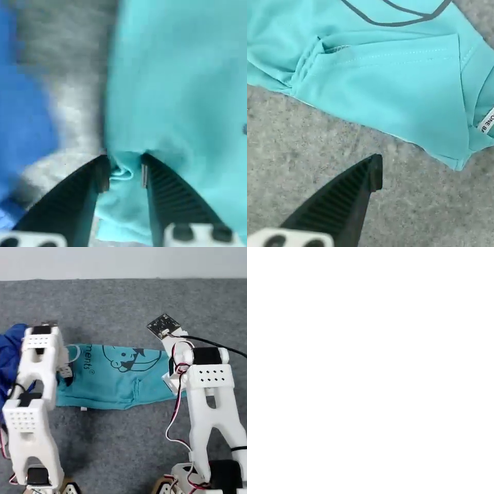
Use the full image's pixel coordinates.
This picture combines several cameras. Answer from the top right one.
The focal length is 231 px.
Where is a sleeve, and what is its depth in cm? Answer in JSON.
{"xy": [397, 87], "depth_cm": 18.6}
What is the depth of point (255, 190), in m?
0.206
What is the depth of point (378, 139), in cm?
21.0
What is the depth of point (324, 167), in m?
0.210
